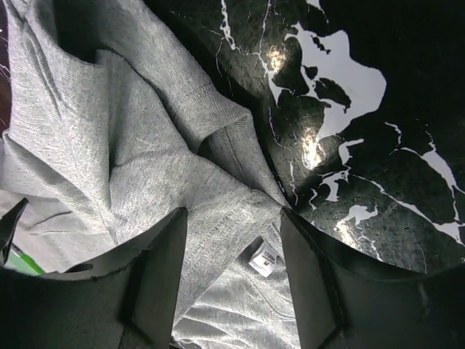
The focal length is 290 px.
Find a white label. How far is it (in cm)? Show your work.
Position in the image: (263, 259)
Edges: (254, 252), (275, 265)
Span in the image = √((275 - 254)² + (265 - 252)²) = 25 px
Actual span ≈ 1.5 cm
Depth = focal length · actual span / span in the image = 290 · 1.5 / 25 = 17.4 cm
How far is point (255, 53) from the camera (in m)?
0.11
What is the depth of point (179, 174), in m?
0.14
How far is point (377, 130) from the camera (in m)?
0.10
